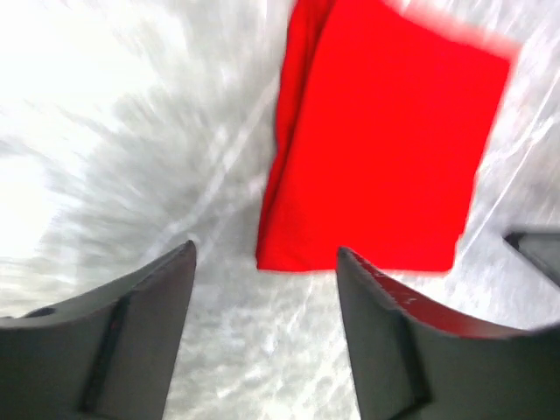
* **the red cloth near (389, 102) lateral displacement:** 8.7 centimeters right
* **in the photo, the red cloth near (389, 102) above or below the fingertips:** above
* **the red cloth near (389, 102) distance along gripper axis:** 14.6 centimeters
